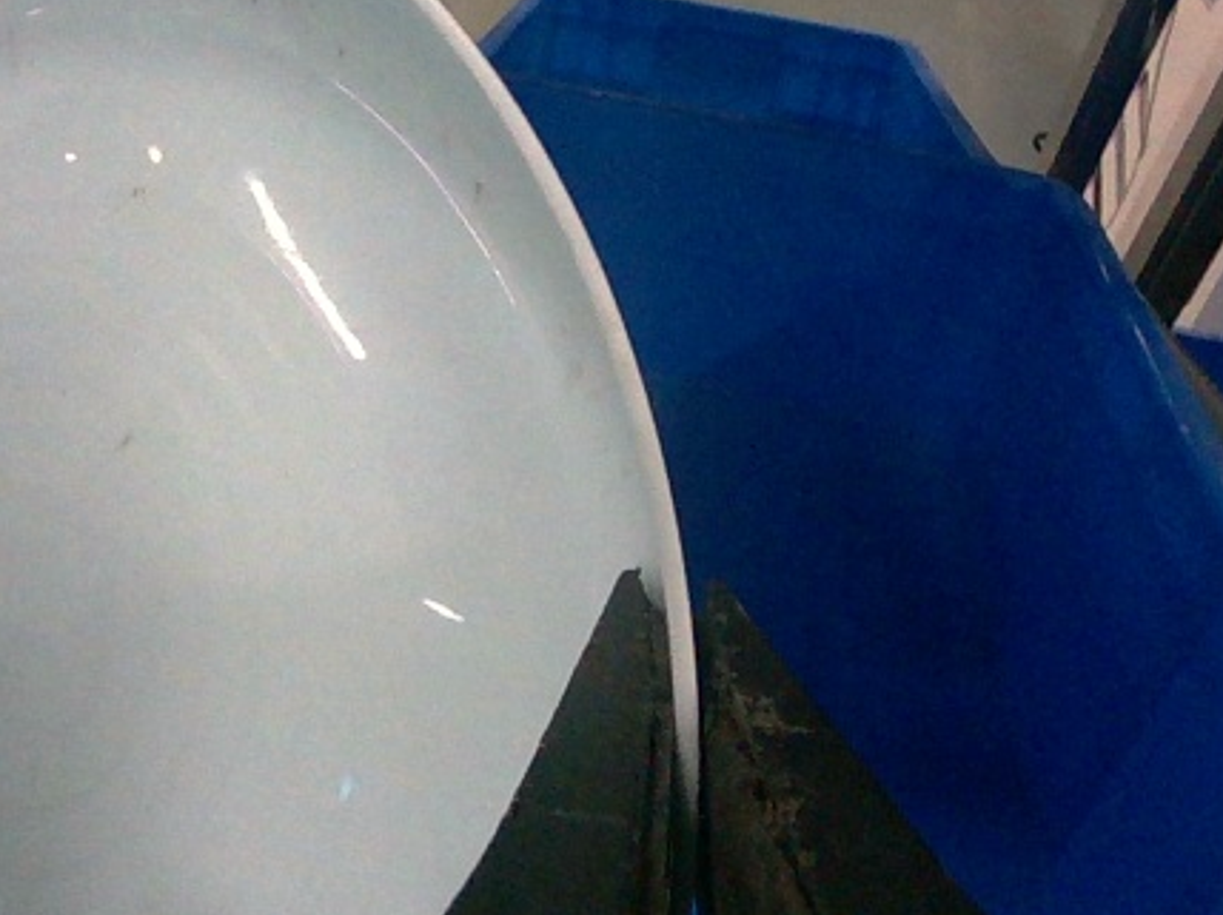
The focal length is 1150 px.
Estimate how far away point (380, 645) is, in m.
0.115
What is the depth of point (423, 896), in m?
0.109
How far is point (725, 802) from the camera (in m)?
0.079
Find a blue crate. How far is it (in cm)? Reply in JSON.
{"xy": [574, 38], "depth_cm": 100.4}
